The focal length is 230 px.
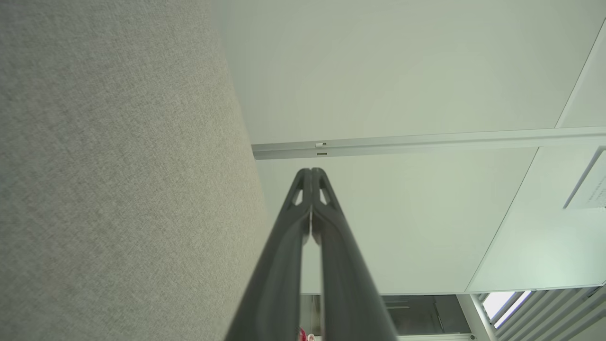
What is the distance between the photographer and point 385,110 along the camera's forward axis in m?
0.656

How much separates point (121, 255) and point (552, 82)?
90.3 cm

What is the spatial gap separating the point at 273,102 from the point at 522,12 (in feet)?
2.087

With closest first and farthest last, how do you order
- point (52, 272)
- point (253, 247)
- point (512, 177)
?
point (52, 272) → point (253, 247) → point (512, 177)

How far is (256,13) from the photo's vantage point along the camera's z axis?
0.565 m

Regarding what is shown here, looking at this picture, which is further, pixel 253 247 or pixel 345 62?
pixel 345 62

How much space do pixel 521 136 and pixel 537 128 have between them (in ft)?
0.142

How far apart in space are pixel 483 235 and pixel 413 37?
2.587 feet

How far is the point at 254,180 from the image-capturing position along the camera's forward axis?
1.391 feet

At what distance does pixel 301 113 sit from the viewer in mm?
693

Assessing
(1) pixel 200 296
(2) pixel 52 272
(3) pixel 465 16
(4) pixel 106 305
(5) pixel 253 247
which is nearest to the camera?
(2) pixel 52 272

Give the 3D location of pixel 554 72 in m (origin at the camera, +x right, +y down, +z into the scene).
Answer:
(0.630, -0.228, 0.545)

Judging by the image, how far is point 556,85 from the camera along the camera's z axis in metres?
0.559

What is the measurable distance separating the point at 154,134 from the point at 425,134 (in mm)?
689

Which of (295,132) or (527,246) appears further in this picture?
(527,246)

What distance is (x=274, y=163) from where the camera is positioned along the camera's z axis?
0.802m

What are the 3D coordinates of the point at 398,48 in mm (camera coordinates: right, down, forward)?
(236, -286, 568)

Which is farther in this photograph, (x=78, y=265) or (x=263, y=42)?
(x=263, y=42)

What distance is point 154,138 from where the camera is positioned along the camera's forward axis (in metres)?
0.185

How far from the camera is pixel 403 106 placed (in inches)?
25.34

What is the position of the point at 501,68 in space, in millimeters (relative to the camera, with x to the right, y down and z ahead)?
(496, -236, 559)

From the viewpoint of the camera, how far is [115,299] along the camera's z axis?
5.77 inches

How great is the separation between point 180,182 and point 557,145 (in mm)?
962
